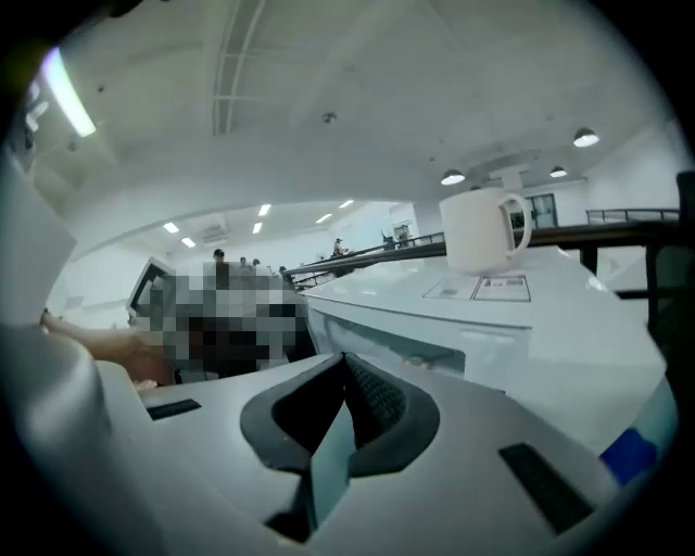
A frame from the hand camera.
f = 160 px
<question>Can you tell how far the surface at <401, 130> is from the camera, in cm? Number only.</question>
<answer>245.2</answer>
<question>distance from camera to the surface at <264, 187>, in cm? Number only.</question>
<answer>231.0</answer>
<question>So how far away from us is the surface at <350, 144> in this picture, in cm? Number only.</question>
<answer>273.9</answer>
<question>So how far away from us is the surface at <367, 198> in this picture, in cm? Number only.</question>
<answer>351.0</answer>
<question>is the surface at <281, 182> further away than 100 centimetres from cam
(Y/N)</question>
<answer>Y</answer>
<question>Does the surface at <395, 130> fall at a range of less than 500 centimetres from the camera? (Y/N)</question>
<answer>Y</answer>
